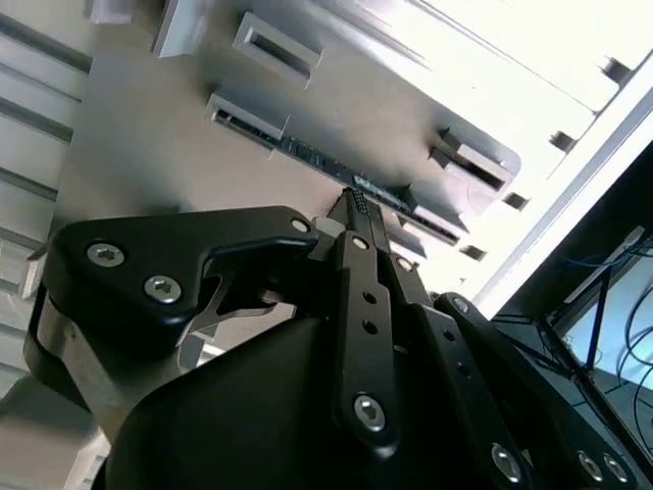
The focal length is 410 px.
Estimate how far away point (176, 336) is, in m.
0.075
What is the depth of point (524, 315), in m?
1.226
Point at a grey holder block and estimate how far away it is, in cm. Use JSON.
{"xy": [259, 41], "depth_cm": 17.1}
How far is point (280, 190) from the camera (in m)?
0.223
